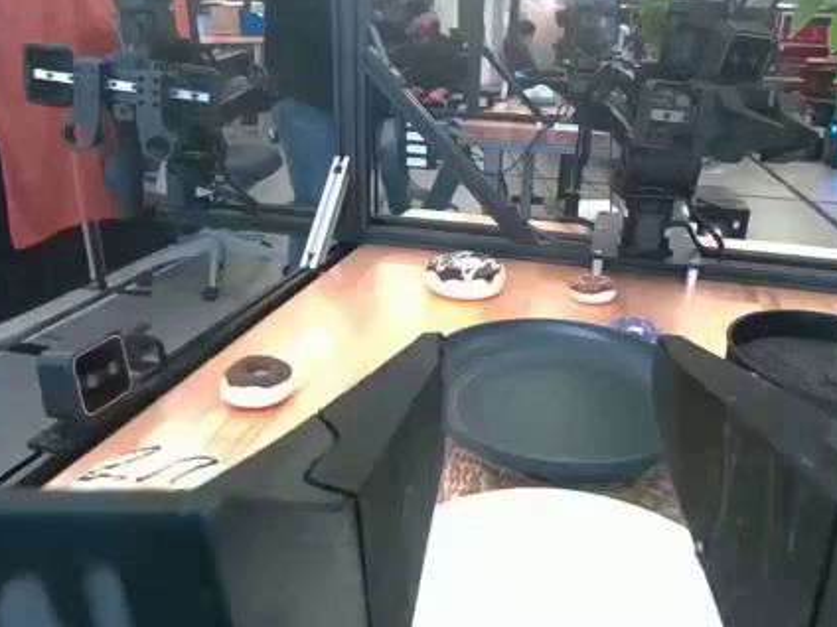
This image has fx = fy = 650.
[INFO] fingertip plane to the black plate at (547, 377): 32.2 centimetres
[INFO] left/right shift for the black plate: Right: 3.6 centimetres
